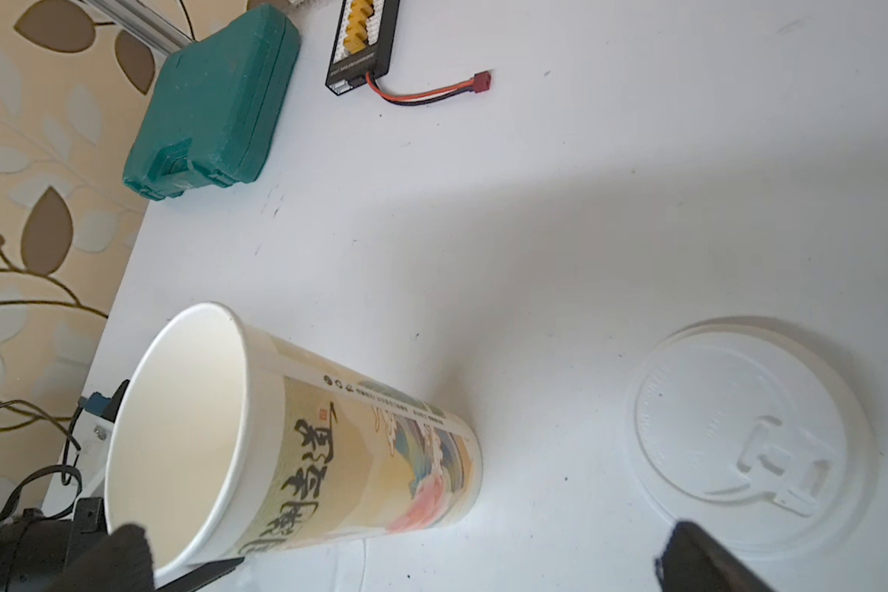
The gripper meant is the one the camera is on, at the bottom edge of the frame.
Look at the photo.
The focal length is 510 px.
- L/R of the black connector board near x=372, y=61 w.r.t. gripper: Left.
- the black connector board near x=372, y=61 camera range: 45.2 centimeters.
- up-down alignment to the black connector board near x=372, y=61, tool frame: 3.7 centimeters up.
